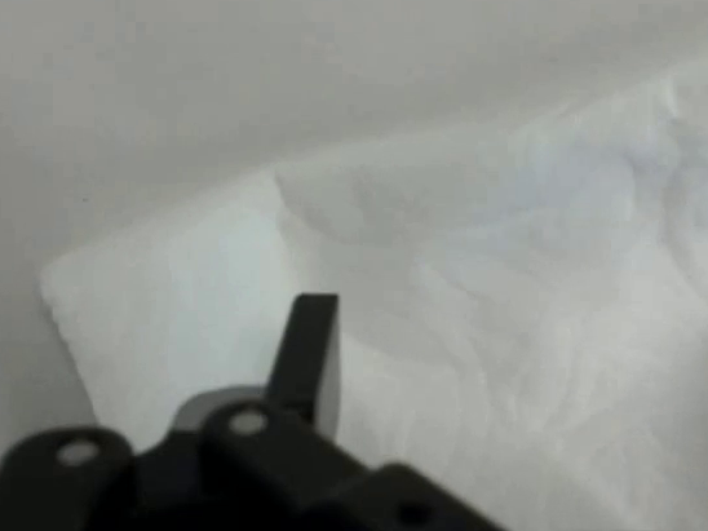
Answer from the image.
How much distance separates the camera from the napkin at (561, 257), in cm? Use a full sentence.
Looking through the camera, the napkin at (561, 257) is about 21.0 cm away.
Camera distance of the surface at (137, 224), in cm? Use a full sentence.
Looking through the camera, the surface at (137, 224) is about 22.0 cm away.
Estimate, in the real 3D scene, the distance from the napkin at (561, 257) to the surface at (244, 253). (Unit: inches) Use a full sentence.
The segment joining the napkin at (561, 257) and the surface at (244, 253) has a length of 2.8 in.
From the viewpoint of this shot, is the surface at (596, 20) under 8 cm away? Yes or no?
No.
